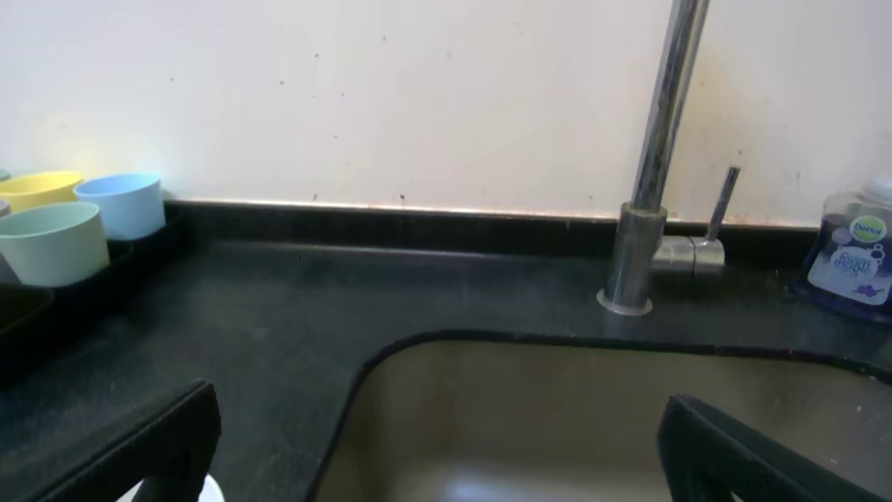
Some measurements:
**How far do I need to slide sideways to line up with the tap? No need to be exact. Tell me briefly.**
Probably 17 cm right.

